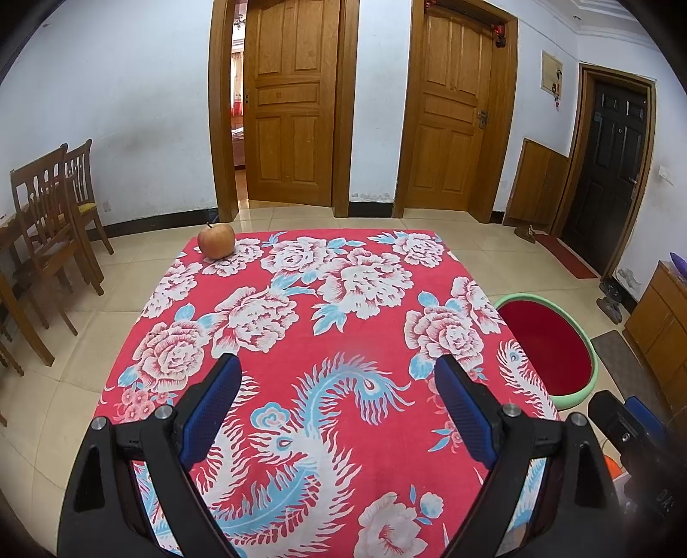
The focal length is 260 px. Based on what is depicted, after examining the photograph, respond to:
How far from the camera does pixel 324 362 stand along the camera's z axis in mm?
285

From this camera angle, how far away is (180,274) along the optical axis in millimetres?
407

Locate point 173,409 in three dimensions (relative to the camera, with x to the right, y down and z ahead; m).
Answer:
(-0.056, 0.042, 0.068)

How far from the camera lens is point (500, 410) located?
69 millimetres

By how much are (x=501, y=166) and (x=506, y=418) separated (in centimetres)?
243.3

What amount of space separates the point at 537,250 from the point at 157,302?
2.492 metres

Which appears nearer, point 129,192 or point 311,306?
point 311,306

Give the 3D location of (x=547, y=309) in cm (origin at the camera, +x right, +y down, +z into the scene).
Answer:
(41.0, 5.0, 40.4)

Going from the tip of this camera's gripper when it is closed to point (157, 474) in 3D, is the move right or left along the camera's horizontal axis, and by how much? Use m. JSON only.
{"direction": "left", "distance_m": 0.046}

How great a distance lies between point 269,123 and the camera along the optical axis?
70.00 inches

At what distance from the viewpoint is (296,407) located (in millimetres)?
238

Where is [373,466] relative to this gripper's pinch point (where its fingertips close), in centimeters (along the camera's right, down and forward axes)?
(2.9, 12.6, 6.1)

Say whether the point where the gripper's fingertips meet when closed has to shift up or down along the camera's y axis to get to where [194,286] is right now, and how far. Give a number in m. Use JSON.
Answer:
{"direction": "up", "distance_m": 0.031}

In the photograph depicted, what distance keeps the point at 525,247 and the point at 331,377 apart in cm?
224.5

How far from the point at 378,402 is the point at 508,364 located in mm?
183

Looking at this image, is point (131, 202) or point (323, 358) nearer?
point (323, 358)

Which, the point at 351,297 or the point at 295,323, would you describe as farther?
the point at 351,297

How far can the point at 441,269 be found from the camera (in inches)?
17.72

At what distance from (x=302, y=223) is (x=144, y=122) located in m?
1.482

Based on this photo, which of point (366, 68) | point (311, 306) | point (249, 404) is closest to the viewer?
point (249, 404)

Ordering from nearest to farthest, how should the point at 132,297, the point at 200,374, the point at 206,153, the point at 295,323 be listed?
the point at 200,374
the point at 295,323
the point at 132,297
the point at 206,153

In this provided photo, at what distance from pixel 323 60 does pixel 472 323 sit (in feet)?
6.605

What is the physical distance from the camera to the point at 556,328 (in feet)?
1.297

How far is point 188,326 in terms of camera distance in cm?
31.1

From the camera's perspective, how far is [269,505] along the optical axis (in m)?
0.154

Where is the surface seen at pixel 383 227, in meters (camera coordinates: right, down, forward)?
(0.307, -0.409, 1.873)

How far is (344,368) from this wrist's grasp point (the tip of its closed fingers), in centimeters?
16.0
